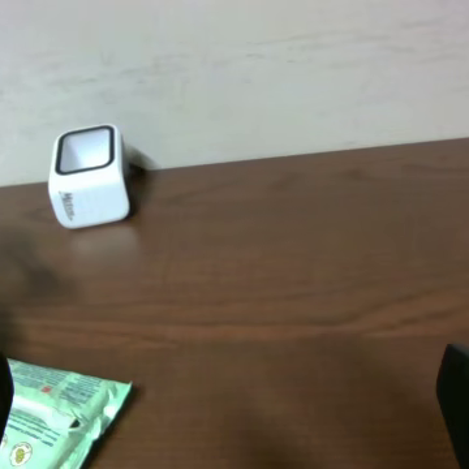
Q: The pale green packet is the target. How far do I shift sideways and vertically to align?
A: Left 96 millimeters and down 131 millimeters
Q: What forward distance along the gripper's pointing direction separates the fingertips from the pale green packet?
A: Approximately 119 millimeters
